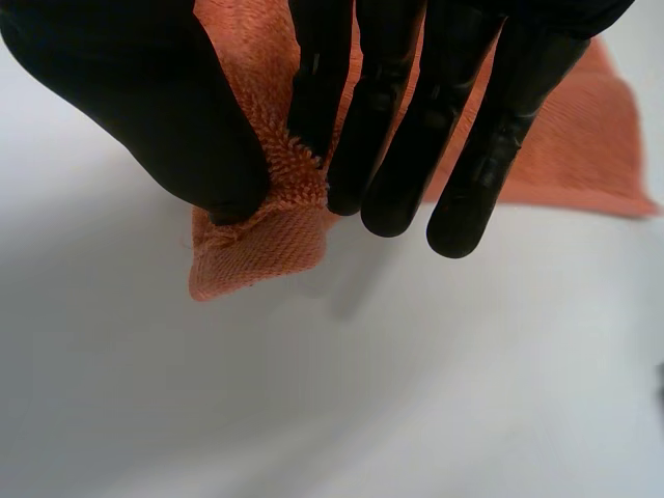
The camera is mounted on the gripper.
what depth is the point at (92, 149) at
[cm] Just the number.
15.1
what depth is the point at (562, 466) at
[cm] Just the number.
20.8
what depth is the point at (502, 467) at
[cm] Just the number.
19.1
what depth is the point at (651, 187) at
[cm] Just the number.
34.2
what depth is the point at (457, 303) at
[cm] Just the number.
20.6
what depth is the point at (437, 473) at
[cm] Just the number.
17.4
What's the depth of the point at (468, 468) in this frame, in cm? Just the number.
18.2
